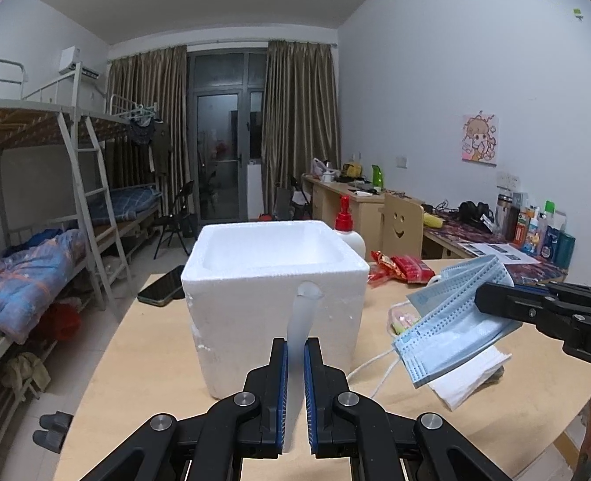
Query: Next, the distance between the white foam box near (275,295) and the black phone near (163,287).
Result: around 37.6 cm
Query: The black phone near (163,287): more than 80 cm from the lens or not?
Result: no
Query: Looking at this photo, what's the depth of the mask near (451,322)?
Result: around 14.6 cm
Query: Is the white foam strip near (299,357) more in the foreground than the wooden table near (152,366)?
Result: yes
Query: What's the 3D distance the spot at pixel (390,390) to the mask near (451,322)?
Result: around 19.4 cm
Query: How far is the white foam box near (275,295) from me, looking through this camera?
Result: around 23.6 cm
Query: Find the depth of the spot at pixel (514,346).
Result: around 33.6 cm
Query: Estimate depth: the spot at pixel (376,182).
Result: around 257.1 cm
